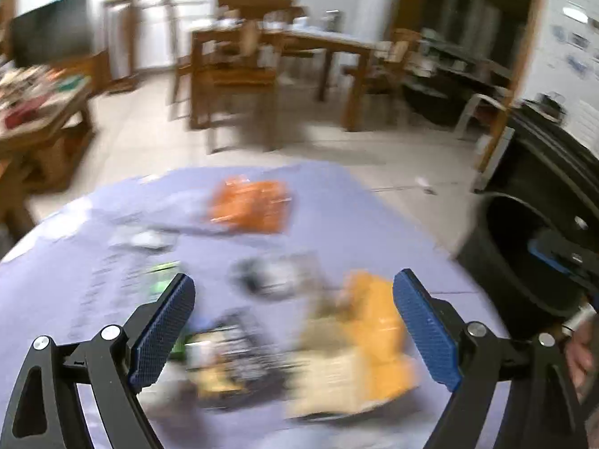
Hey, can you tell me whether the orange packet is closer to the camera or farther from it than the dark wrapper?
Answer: farther
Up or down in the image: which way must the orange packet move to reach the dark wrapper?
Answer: down
